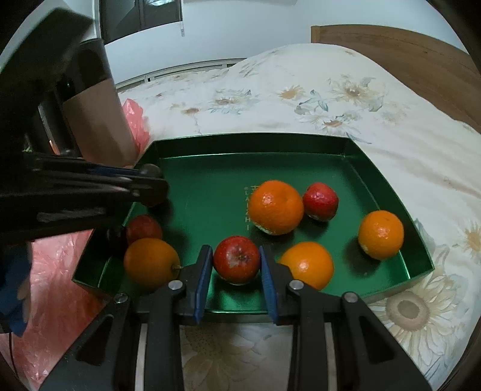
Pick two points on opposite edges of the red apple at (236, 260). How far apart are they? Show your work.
Actual span ~ 2.9 cm
Edge pixels: (236, 235), (236, 284)
Apparent span = 284 - 235 = 49 px
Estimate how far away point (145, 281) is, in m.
0.105
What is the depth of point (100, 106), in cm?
17.9
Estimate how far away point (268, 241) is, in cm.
15.3
